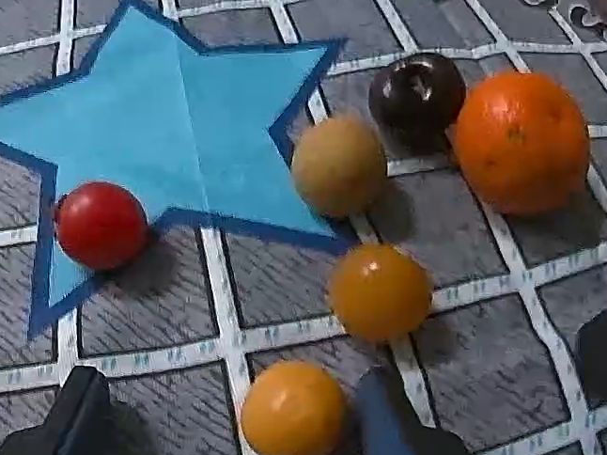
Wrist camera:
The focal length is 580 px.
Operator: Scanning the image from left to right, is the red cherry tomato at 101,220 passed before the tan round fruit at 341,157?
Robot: yes
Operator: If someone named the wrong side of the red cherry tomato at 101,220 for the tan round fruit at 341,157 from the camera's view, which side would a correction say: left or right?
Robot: right
